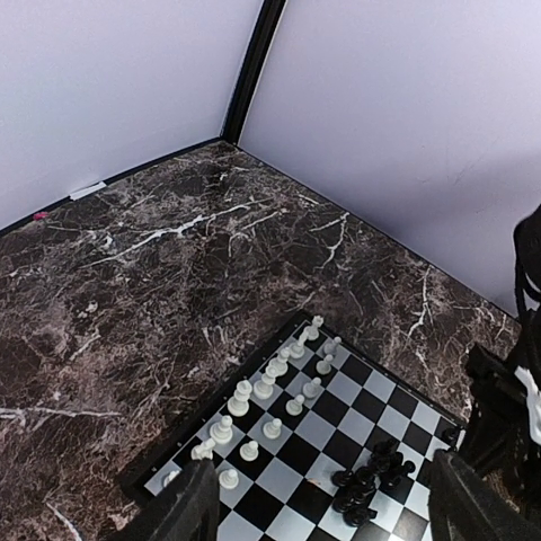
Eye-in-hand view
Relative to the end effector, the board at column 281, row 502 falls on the left.
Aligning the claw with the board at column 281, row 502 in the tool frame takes 0.031 m left and 0.200 m down.
